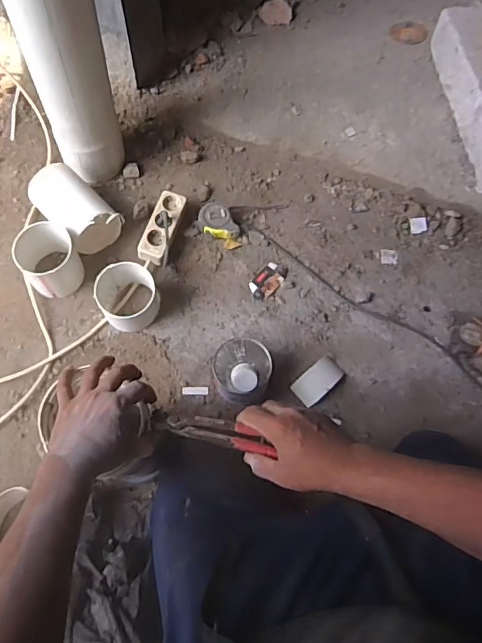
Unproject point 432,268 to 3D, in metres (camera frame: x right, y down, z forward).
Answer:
(0.396, -0.113, 1.063)

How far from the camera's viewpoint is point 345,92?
3.822ft

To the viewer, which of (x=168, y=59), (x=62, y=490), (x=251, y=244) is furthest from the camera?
(x=168, y=59)

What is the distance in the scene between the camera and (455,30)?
1095mm

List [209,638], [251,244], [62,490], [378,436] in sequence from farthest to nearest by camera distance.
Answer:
[251,244] > [378,436] > [209,638] > [62,490]

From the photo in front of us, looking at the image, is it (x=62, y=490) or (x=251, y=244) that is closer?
(x=62, y=490)

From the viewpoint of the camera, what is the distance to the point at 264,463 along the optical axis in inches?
21.84

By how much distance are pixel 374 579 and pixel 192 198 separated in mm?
823

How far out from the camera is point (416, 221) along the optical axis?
3.592 feet

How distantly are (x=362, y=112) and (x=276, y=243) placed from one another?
376mm

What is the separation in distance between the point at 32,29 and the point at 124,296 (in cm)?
49.9

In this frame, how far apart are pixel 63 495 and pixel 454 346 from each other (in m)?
0.776

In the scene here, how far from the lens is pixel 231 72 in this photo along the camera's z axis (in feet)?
3.909

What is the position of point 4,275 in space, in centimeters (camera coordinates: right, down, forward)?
(-51.5, -10.0, 101.6)

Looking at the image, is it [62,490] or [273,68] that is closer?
[62,490]

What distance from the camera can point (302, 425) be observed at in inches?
20.90

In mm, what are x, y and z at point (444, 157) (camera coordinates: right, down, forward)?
(430, -353, 1077)

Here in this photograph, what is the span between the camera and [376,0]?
4.483 ft

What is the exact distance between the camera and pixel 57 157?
1.140 metres

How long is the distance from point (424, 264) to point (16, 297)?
866 millimetres

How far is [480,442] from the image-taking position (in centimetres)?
91.8

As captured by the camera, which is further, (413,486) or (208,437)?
(208,437)

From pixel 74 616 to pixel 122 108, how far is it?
107.6 cm
